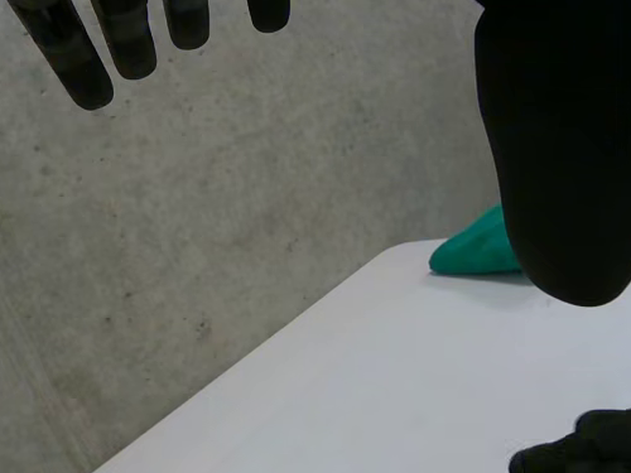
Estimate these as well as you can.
Depth-wise, of the green cloth at (477, 247) and the spot at (312, 269), the nearer is the green cloth at (477, 247).
The 3D distance between the green cloth at (477, 247) and the spot at (24, 297) comes to 0.555 metres.
Out of the spot at (24, 297) and the spot at (430, 420), the one further from the camera is the spot at (24, 297).
From the viewpoint of this photo, the spot at (129, 455) is 0.585 metres away.
The spot at (577, 390) has a depth from the camera of 0.405 metres.
Straight-line distance, the spot at (312, 269) to the spot at (129, 455): 0.395 metres.
The camera sees the spot at (97, 365) at a depth of 0.597 metres.
From where the picture was taken, the spot at (234, 322) is about 0.731 metres away.
